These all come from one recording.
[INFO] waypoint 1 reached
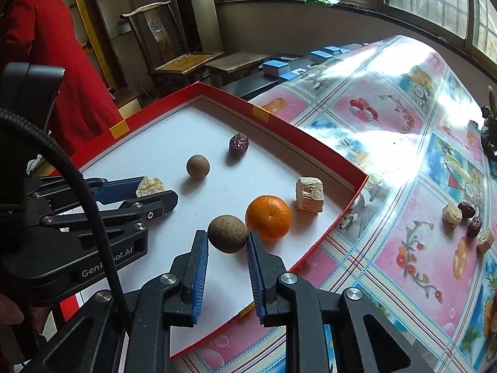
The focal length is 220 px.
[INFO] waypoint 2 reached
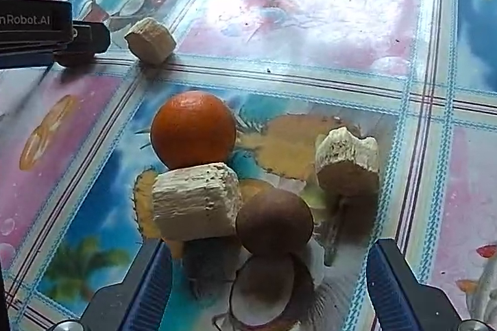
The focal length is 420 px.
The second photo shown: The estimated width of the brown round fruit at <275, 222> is 2.6 cm.
